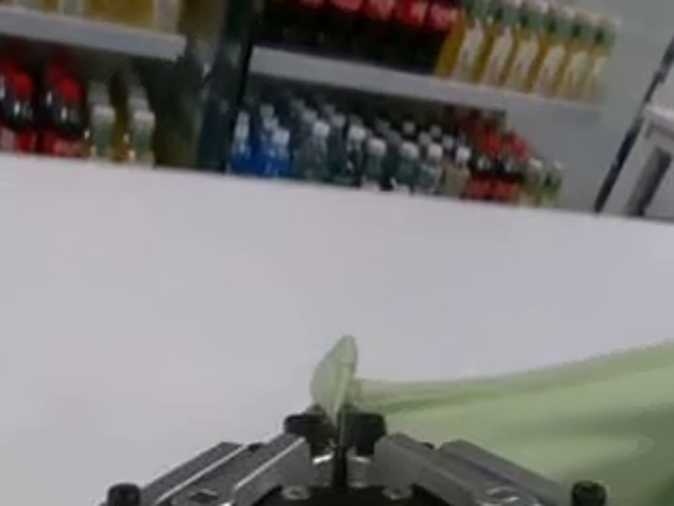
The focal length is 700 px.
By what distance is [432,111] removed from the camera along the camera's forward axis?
1.715 metres

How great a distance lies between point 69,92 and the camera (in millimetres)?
1150

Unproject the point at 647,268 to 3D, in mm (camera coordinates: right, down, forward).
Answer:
(277, 14, 647)

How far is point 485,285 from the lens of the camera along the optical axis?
0.514 m

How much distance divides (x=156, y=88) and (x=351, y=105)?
1.629 feet

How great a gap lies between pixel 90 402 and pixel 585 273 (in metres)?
0.435

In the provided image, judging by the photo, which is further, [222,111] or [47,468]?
[222,111]

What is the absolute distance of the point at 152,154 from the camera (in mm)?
1262

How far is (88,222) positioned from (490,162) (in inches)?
50.06

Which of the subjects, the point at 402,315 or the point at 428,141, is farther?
the point at 428,141

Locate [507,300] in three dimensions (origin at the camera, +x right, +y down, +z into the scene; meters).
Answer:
(0.119, 0.034, 0.505)

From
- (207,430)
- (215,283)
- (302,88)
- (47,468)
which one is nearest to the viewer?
(47,468)

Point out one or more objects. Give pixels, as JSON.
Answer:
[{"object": "clothes", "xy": [339, 368]}]

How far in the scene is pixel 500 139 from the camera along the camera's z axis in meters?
1.659

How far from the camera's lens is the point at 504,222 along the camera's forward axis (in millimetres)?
634

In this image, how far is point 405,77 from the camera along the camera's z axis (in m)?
1.373

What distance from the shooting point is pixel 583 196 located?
1776mm

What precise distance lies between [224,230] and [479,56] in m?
1.134
